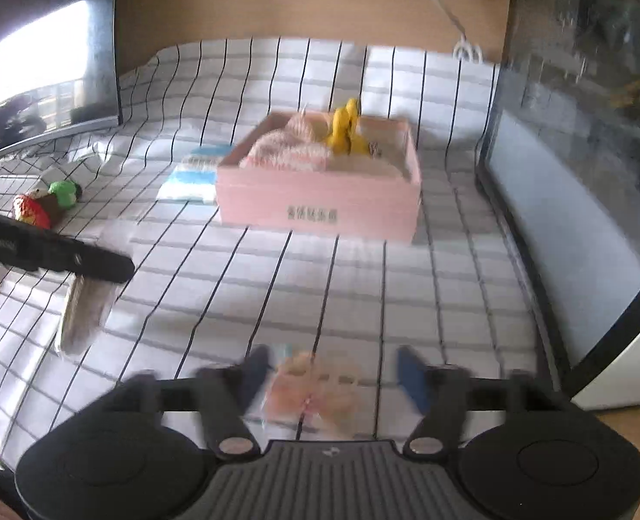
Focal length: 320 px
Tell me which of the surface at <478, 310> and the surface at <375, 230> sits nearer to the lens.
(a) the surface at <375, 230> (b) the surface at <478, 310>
(b)
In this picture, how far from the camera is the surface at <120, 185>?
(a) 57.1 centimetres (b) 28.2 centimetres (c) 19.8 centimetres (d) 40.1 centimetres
(d)
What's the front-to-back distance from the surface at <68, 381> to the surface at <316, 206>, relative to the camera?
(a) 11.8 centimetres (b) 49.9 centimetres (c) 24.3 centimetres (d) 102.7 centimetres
(a)
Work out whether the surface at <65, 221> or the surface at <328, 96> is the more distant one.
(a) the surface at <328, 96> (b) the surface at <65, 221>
(a)
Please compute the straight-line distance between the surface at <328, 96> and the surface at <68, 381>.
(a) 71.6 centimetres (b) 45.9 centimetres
(b)
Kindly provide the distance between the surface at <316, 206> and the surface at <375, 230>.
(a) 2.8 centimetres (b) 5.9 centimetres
(b)
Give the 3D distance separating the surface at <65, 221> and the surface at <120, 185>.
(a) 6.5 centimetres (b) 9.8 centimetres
(b)
